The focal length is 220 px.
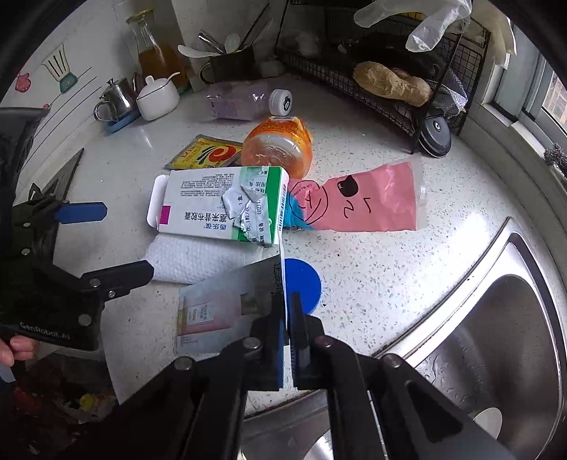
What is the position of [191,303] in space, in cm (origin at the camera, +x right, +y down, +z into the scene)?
(-7.3, 5.7, 15.2)

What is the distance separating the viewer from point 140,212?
0.221m

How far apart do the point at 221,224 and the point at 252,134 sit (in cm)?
8.4

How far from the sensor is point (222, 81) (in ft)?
1.141

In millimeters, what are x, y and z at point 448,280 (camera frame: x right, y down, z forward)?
(145, 42, 146)

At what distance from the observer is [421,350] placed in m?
0.122

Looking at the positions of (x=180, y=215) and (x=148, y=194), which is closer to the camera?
(x=180, y=215)

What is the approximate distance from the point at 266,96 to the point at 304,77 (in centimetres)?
19.1

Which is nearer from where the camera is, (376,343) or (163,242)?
(376,343)

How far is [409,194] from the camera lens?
0.122 meters

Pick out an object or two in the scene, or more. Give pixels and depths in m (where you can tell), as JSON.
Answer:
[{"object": "steel sink", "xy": [498, 338]}, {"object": "black wire rack", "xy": [383, 113]}, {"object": "silver sachet", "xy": [229, 303], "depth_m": 0.137}, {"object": "blue disc", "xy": [305, 281], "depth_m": 0.143}]

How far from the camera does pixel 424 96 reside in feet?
0.561

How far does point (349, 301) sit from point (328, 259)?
38mm

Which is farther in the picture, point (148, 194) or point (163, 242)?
point (148, 194)

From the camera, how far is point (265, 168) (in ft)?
0.501

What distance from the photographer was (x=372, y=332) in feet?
0.446

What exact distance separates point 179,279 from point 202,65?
17.88 inches

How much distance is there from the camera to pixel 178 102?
378mm
